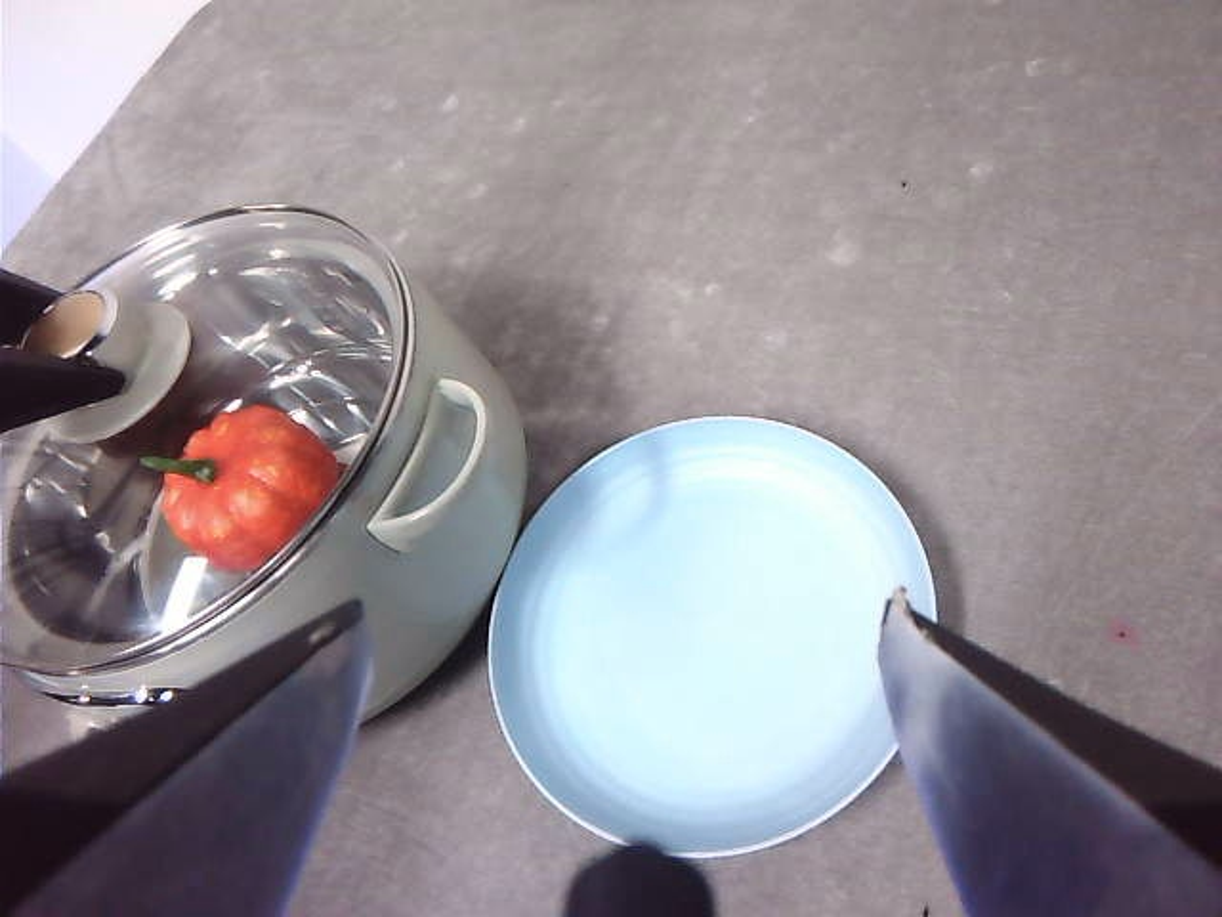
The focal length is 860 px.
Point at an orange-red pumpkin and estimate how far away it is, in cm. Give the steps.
Location: (249, 480)
Endpoints: (187, 549), (299, 423)
Size in the image = sqrt((299 - 187)^2 + (549 - 423)^2) = 169 px
Physical size: about 7.6 cm
Distance from the camera = focal length * physical size / size in the image = 860 * 7.6 / 169 = 38.7 cm
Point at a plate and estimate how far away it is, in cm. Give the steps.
Location: (709, 631)
Endpoints: (649, 839), (767, 420)
Size in the image = sqrt((767 - 649)^2 + (839 - 420)^2) = 435 px
Physical size: about 19.3 cm
Distance from the camera = focal length * physical size / size in the image = 860 * 19.3 / 435 = 38.2 cm
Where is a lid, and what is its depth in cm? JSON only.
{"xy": [285, 325], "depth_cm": 46.7}
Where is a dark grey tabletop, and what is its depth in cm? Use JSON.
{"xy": [858, 230], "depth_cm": 48.6}
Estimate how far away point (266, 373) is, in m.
0.482
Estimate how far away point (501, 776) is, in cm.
39.6
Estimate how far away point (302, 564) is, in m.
0.324
